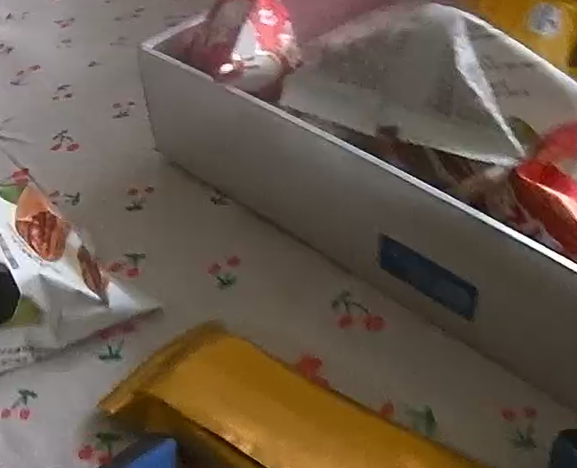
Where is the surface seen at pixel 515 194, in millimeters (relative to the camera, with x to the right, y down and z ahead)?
(55, -10, 154)

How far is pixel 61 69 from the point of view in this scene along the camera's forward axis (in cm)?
31.3

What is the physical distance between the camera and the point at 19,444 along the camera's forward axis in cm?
16.3

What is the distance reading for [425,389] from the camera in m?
0.17

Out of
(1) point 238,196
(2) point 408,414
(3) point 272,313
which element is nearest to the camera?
(2) point 408,414

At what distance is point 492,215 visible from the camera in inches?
6.25

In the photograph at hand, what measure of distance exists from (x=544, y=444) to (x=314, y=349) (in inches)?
2.64

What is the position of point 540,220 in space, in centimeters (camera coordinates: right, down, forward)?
(5.9, -0.4, 14.9)

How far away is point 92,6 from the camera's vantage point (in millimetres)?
377

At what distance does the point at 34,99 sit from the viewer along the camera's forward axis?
0.30m

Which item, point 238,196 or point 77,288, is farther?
point 238,196

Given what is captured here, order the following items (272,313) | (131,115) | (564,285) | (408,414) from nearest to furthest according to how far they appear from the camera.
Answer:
1. (564,285)
2. (408,414)
3. (272,313)
4. (131,115)

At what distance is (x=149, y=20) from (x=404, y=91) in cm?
21.9

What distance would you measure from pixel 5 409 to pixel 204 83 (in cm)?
11.4

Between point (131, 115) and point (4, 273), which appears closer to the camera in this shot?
point (4, 273)

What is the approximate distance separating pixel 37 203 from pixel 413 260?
0.374ft

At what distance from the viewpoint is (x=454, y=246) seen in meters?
0.16

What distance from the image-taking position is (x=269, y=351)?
18.1cm

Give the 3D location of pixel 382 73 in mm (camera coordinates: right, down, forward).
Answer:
(26, -46, 186)

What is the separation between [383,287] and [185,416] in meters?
0.07

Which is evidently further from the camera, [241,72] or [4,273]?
[241,72]

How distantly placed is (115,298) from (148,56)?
0.08m

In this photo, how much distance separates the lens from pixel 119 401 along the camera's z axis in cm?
16.5
